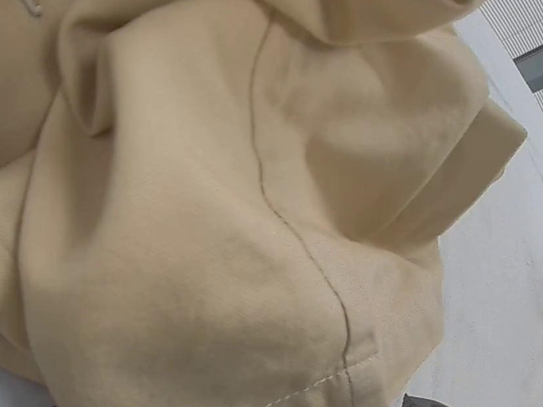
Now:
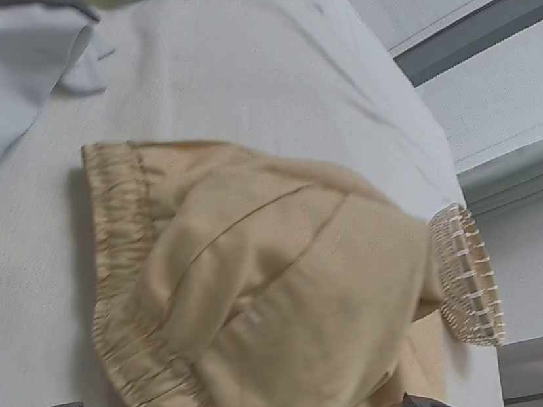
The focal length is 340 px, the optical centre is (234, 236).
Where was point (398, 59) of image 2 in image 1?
[516, 61]
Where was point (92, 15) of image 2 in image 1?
hidden
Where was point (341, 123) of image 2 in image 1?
hidden
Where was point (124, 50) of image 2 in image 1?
hidden
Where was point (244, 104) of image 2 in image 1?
hidden
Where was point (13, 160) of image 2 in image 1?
hidden
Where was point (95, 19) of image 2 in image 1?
hidden
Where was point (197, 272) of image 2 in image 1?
moved
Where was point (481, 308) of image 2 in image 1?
out of view
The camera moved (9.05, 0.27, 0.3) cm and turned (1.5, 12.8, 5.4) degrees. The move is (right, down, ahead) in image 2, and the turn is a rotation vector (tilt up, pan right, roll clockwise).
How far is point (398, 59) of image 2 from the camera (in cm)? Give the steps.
Same point in image 1: (516, 61)
Lens distortion: too large to triangulate
Estimated depth ≈ 127.1 cm
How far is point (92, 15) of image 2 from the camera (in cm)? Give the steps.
Same point in image 1: hidden, so can't triangulate
Estimated depth ≈ 17.9 cm
